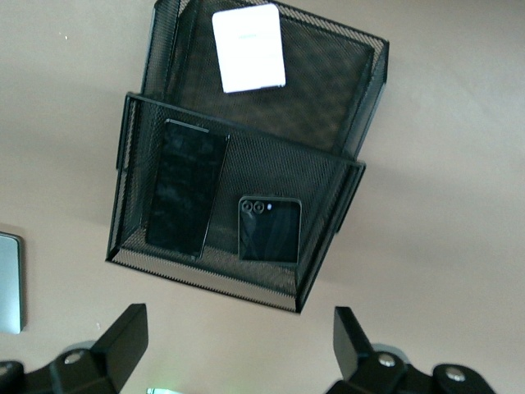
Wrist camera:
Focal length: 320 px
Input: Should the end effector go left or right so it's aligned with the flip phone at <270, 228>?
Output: Confirmed: right.
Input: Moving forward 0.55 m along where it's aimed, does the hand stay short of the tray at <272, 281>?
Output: No.
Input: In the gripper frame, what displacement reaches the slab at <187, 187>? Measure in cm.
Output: In the end effector's frame, the offset from the fingertips to the slab at <187, 187> is 7.4 cm to the left, 4.9 cm up and 20.0 cm forward.
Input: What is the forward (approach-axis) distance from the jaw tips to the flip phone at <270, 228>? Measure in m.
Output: It's 0.201 m.
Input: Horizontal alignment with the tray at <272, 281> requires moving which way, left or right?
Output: Right, judging by the image.
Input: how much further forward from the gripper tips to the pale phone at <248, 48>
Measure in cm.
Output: About 22.3 cm.
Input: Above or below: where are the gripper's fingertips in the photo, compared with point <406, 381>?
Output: The gripper's fingertips appear above point <406, 381> in the photo.
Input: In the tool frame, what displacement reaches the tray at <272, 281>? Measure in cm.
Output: The hand-frame displacement from the fingertips to the tray at <272, 281> is 2.4 cm to the right, 8.0 cm down and 24.8 cm forward.
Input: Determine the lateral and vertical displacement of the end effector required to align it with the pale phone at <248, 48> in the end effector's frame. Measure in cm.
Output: It's 0.6 cm to the left and 20.7 cm up.
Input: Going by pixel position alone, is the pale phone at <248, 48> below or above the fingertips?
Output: In the image, the pale phone at <248, 48> is above the fingertips.
